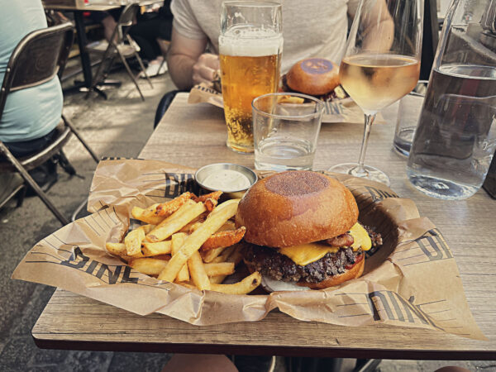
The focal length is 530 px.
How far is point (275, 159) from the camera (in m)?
0.617
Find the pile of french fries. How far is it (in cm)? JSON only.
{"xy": [187, 244], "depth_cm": 46.8}
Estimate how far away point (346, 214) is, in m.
0.468
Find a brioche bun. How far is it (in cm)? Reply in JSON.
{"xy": [296, 209], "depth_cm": 45.6}
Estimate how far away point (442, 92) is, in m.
0.544
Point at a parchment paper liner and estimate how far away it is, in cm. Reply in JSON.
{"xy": [360, 301], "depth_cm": 41.2}
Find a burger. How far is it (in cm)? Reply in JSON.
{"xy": [303, 231], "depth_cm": 45.3}
